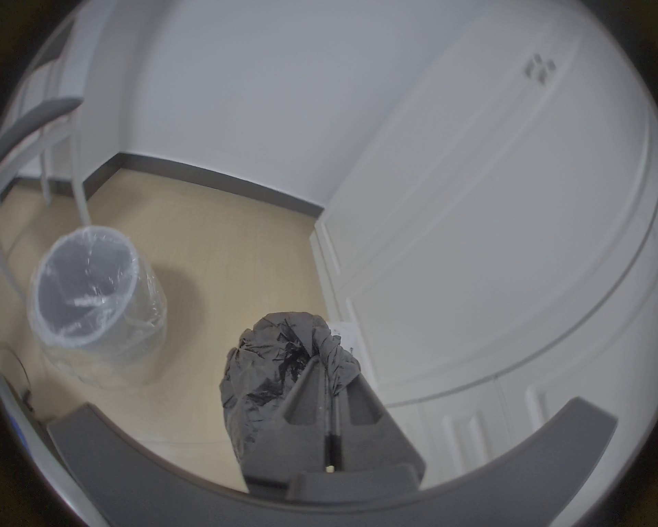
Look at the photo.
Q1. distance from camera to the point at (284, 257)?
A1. 30.3 in

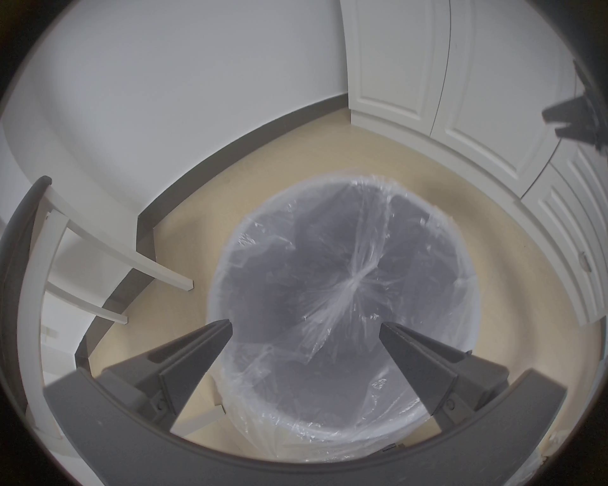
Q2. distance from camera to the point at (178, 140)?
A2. 17.8 in

